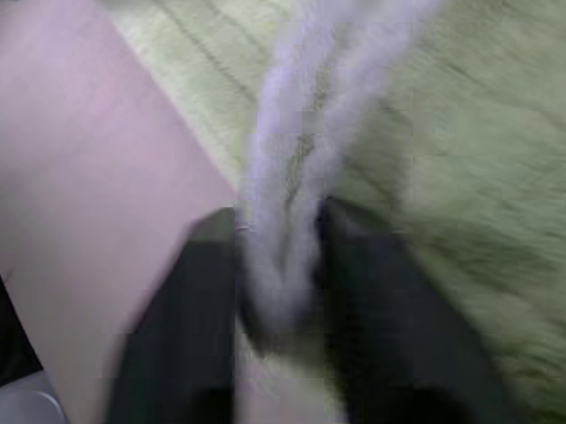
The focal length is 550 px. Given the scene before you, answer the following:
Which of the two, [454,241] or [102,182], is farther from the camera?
[102,182]

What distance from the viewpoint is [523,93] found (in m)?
0.095

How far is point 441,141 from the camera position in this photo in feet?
0.324

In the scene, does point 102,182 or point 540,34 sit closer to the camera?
point 540,34

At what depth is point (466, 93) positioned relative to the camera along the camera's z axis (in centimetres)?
9.9

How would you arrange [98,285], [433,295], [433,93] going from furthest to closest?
[98,285] > [433,93] > [433,295]

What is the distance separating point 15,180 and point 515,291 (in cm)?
18.6

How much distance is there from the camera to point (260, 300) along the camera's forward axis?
0.274 ft

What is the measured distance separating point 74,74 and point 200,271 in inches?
6.30

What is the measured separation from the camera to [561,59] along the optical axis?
0.096 metres

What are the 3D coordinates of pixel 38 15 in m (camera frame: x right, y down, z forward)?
(-0.109, -0.088, 0.230)

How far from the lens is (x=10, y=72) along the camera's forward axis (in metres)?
0.230

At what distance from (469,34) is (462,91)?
0.45 inches

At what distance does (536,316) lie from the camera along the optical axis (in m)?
0.083

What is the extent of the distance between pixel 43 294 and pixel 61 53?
0.099 m

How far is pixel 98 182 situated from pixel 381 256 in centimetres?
13.0

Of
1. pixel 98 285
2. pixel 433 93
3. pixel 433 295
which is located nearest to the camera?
pixel 433 295

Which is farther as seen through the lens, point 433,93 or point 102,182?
point 102,182

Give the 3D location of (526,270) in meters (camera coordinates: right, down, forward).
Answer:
(0.036, 0.009, 0.086)

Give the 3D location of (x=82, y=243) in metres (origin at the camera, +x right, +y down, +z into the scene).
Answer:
(-0.066, 0.011, 0.177)

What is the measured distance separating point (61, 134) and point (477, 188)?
158mm

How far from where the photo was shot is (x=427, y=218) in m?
0.096

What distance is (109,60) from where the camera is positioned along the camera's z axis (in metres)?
0.194
